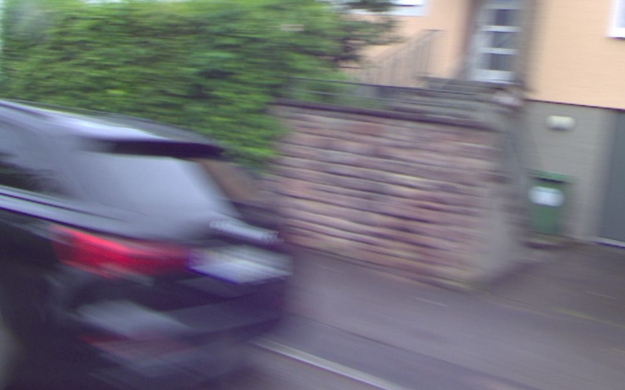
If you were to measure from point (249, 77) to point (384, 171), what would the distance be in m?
2.25

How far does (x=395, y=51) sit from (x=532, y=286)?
217 inches

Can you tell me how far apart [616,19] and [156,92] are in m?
7.59

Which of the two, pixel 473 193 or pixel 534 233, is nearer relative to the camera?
pixel 473 193

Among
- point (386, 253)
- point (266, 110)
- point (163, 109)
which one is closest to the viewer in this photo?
point (386, 253)

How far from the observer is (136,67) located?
9785 mm

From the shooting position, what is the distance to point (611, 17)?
35.5 feet

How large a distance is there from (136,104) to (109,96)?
0.58m

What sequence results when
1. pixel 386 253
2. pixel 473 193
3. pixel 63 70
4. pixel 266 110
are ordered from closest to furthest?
pixel 473 193
pixel 386 253
pixel 266 110
pixel 63 70

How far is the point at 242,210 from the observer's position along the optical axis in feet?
11.9

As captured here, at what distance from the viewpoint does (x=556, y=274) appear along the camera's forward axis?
8.67 metres

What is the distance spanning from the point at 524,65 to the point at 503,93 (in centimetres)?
88

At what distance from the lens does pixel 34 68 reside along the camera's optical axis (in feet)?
35.5

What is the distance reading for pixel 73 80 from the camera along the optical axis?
34.3ft

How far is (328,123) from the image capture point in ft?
26.2

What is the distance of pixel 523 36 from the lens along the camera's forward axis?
35.4ft

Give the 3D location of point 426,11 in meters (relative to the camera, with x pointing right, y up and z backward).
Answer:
(2.23, 3.47, -12.75)

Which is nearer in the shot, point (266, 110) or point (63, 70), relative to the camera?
point (266, 110)

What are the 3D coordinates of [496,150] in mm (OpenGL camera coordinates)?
(2139, 500, -7605)

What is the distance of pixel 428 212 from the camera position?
731 centimetres

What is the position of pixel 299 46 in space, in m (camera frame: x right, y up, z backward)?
(-0.15, 1.83, -8.48)

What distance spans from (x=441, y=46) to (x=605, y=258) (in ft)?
16.1

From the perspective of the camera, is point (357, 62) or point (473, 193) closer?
point (473, 193)
